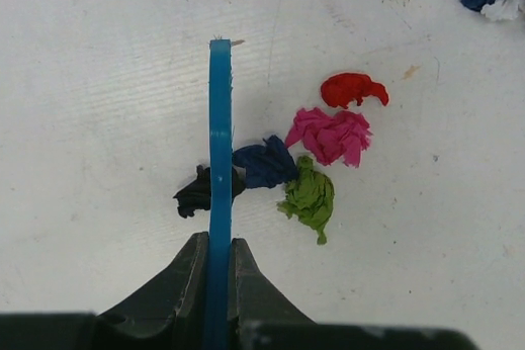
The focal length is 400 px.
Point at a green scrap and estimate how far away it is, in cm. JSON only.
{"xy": [309, 194], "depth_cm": 31.0}
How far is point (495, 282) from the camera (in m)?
0.35
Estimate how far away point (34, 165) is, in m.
0.33
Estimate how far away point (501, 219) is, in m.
0.34
